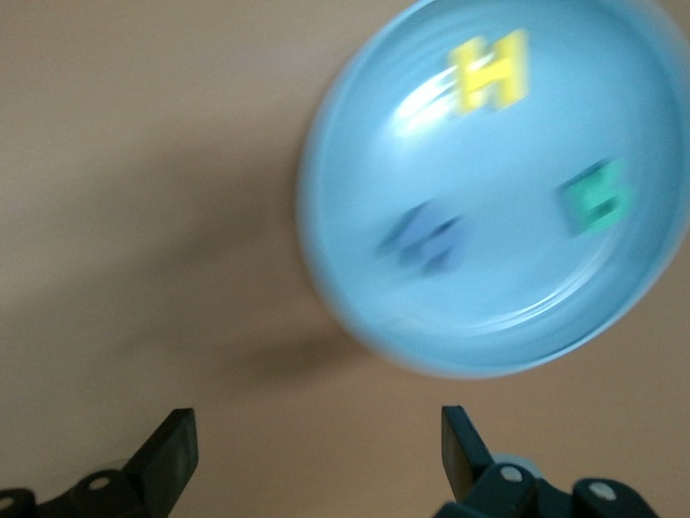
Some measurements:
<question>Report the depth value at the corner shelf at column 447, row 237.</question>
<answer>I can't spot any corner shelf.</answer>
<question>Camera-to-blue plate at column 518, row 291 range?</question>
<answer>The camera is 24.2 centimeters from the blue plate at column 518, row 291.</answer>
<question>Camera distance of the point at column 388, row 422?</question>
<answer>Approximately 27.1 centimeters.</answer>
<question>distance camera the point at column 194, row 169</question>
<answer>It's roughly 21.0 centimeters from the lens.</answer>
